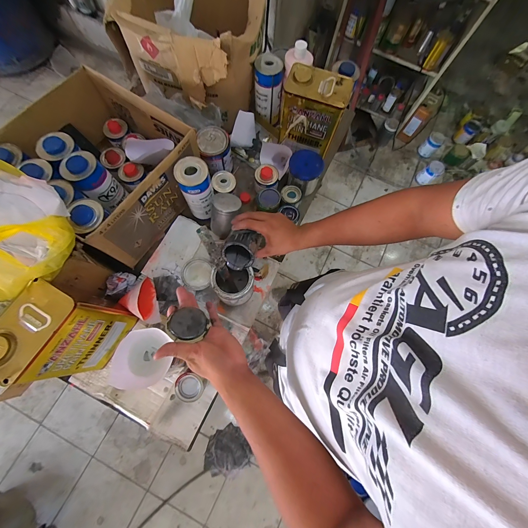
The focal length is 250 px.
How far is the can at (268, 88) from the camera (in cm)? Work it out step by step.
Edges: (268, 52), (268, 123)
Actual size ≈ 22.5 cm
Size in the image = 123 − 52 = 71 px
Depth = focal length × actual size ÷ size in the image = 250 × 22.5 ÷ 71 = 79.2 cm
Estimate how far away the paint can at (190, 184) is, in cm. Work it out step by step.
Edges: (181, 158), (210, 218)
Actual size ≈ 18.3 cm
Size in the image = √((210 − 181)² + (218 − 158)²) = 67 px
Depth = focal length × actual size ÷ size in the image = 250 × 18.3 ÷ 67 = 68.3 cm
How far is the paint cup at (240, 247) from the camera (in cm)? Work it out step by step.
Edges: (223, 244), (264, 244)
Actual size ≈ 8.8 cm
Size in the image = 264 − 223 = 41 px
Depth = focal length × actual size ÷ size in the image = 250 × 8.8 ÷ 41 = 53.7 cm
